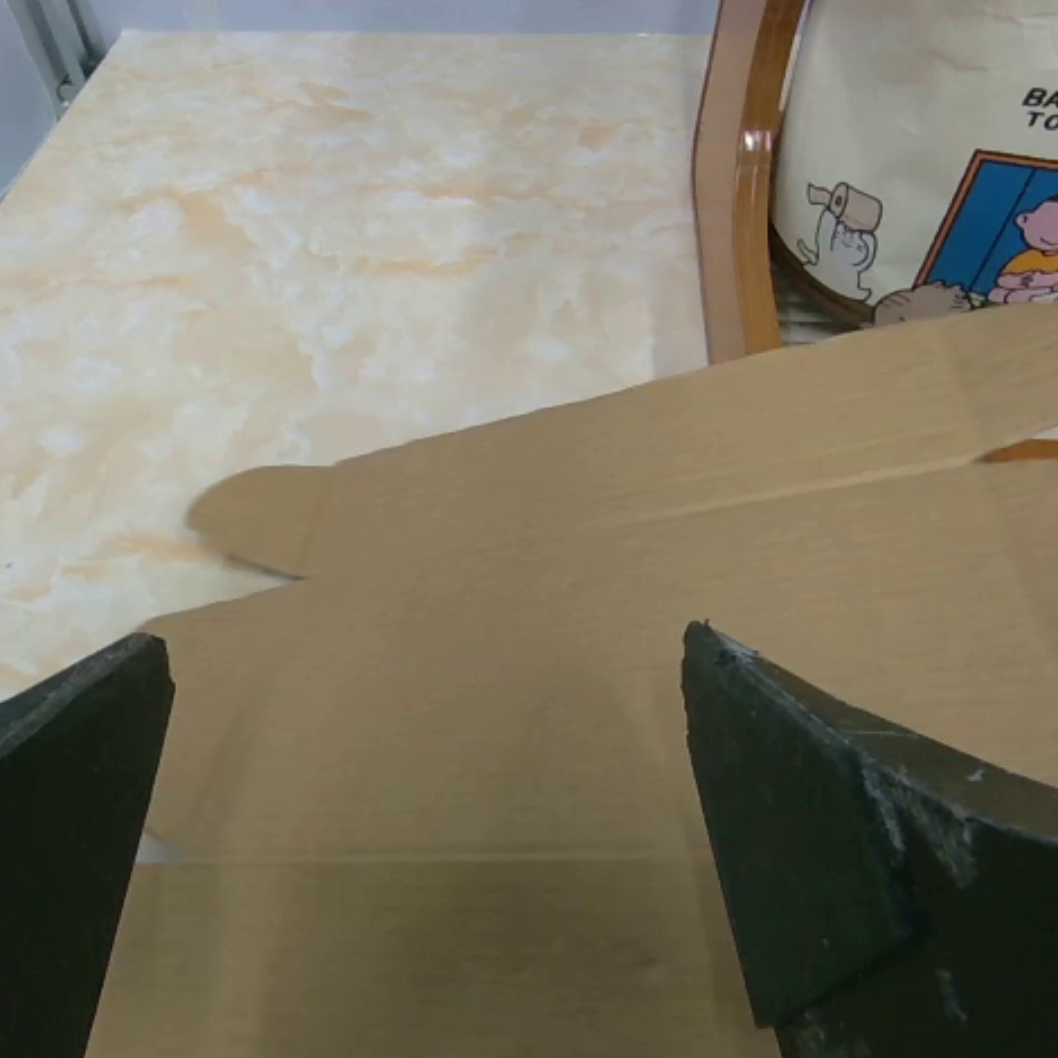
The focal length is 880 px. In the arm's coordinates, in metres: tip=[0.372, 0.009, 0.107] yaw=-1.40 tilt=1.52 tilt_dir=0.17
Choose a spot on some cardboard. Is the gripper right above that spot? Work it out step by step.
Cardboard: pixel (426, 807)
Where the gripper would land: (444, 826)
Offset right in the picture ≈ -0.004 m
Offset up in the picture ≈ 0.006 m
Picture right, in the arm's axes = (cos(yaw), sin(yaw)) = (cos(-1.40), sin(-1.40)) = (0.170, -0.985)
Picture up, in the arm's axes = (-sin(yaw), cos(yaw)) = (0.985, 0.170)
Move = offset right · picture right + offset up · picture up = -0.004 · (0.170, -0.985) + 0.006 · (0.985, 0.170) = (0.005, 0.005) m
Goal = tip + move = (0.372, 0.009) + (0.005, 0.005) = (0.377, 0.014) m
Distance to move = √(0.005² + 0.005²) = 0.007 m
Lined up (within 0.02 m)? 0.007 < 0.02, so yes
